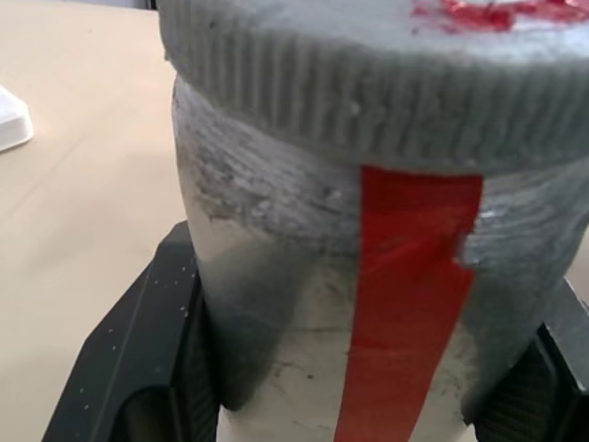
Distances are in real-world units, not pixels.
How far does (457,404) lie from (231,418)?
0.032 metres

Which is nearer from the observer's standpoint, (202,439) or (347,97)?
(347,97)

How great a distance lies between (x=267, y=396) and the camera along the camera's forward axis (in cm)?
6.7

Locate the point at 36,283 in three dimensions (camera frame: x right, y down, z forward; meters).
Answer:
(-0.146, 0.035, 0.305)

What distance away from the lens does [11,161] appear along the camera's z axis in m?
0.404

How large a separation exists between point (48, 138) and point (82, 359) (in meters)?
0.420

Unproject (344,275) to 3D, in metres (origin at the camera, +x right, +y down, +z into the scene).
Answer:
(0.005, 0.005, 0.054)

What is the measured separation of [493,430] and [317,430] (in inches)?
0.96

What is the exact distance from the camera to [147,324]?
0.064 meters

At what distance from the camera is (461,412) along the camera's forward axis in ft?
0.225

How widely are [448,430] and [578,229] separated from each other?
32 millimetres

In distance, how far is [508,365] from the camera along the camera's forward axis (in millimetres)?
65

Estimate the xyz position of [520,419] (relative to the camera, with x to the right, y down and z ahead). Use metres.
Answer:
(0.027, 0.024, 0.066)

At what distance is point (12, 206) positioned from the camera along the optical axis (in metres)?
0.360

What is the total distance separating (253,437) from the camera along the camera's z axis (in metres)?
0.077

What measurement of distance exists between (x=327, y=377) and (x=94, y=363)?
0.026 metres

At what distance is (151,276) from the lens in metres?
0.070

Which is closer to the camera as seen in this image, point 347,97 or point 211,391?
point 347,97

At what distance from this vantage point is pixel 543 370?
6.1cm

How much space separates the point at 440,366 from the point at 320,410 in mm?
15
